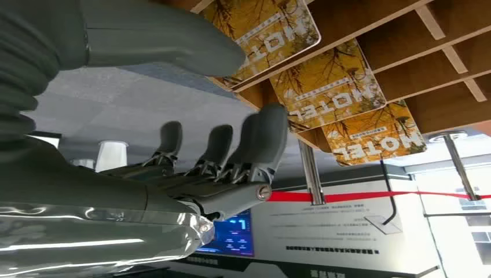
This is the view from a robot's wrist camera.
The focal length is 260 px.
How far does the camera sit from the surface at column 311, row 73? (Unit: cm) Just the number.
18.6
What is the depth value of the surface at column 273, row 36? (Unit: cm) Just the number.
14.5
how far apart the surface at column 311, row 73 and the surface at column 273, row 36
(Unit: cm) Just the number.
5.4
